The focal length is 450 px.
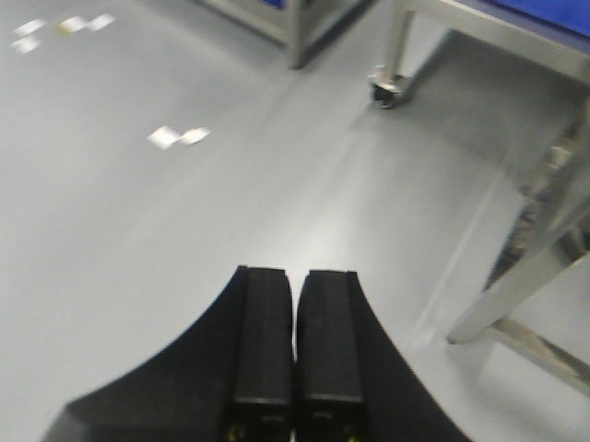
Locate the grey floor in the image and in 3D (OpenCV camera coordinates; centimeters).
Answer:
[185,203], at (-25.0, 1.7, 117.9)

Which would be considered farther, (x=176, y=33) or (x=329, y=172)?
(x=176, y=33)

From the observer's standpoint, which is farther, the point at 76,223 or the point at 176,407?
the point at 76,223

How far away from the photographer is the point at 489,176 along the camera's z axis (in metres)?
1.217

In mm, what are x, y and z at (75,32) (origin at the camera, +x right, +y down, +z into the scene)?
(-694, -551, 1549)

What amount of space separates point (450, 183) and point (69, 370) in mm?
991

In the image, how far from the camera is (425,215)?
1156 mm

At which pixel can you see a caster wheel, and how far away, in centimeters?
(383, 93), 131.2 centimeters

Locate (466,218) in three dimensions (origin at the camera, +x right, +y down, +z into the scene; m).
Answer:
(0.459, 0.053, 1.153)

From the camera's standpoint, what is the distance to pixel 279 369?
0.093 meters

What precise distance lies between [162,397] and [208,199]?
113.0 cm

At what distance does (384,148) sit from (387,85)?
0.179 metres

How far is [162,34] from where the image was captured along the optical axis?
1.541 m

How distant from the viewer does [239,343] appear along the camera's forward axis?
9.5cm

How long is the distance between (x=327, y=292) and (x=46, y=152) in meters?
1.339

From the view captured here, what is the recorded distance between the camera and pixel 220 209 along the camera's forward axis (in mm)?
1172

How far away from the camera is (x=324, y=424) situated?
0.087m

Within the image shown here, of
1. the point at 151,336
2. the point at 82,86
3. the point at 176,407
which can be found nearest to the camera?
the point at 176,407

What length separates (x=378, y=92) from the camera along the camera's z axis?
1.315 m
